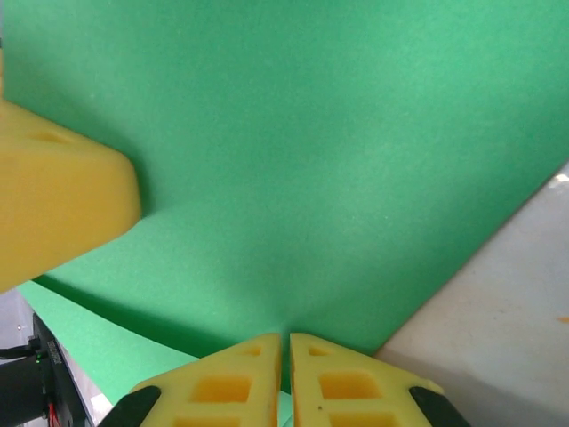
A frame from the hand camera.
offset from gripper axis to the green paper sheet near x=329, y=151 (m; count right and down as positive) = (0.009, -0.053)
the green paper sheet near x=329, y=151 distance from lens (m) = 0.074
